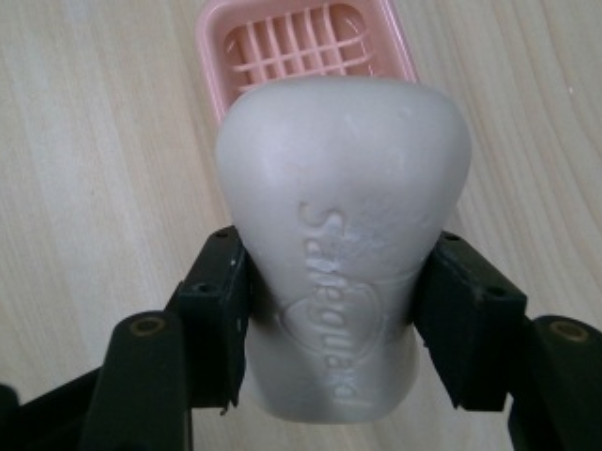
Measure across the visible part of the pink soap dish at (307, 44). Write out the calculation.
Physical size ≈ 8.3 cm
Edges: (202, 62), (398, 23)
Size in pixels = √((398 - 202)² + (62 - 23)²) = 200 px
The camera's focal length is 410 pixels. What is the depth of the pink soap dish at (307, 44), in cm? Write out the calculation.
Distance from the camera = focal length · physical size / size in pixels = 410 · 8.3 / 200 = 17.0 cm
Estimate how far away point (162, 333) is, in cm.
6.4
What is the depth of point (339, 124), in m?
0.069
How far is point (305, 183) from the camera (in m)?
0.070
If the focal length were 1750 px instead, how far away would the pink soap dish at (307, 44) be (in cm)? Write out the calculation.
Distance from the camera = focal length · physical size / size in pixels = 1750 · 8.3 / 200 = 72.6 cm
